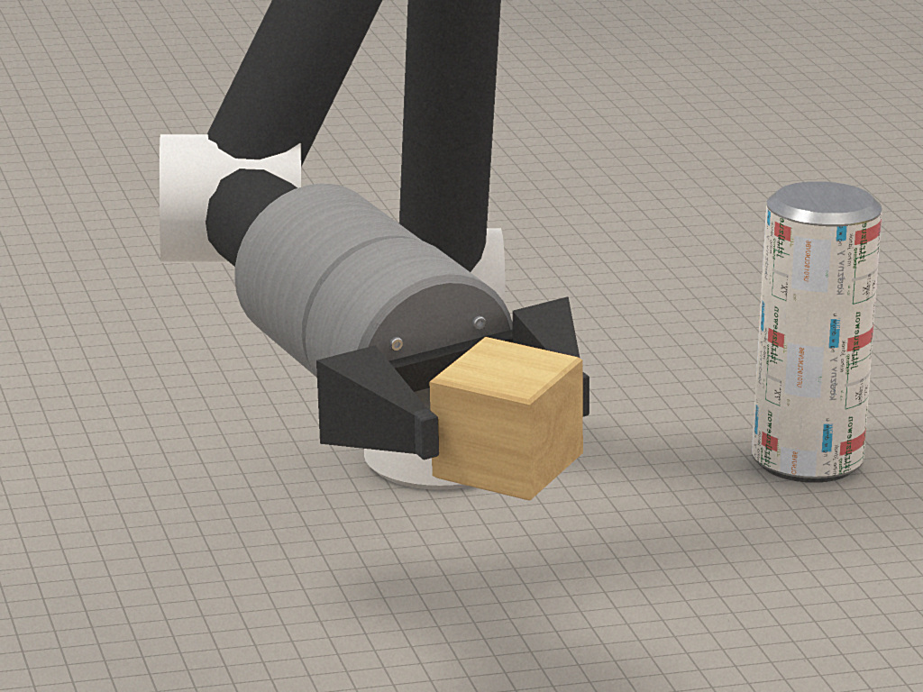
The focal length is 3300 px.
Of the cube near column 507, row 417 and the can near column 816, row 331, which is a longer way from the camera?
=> the can
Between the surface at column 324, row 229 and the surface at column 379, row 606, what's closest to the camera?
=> the surface at column 324, row 229
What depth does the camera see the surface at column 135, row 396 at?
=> approximately 1.63 meters
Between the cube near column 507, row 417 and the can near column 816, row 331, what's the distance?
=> approximately 0.42 meters
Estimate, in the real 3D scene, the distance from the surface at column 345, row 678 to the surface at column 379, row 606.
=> approximately 0.07 meters
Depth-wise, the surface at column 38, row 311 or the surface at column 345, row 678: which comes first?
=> the surface at column 345, row 678
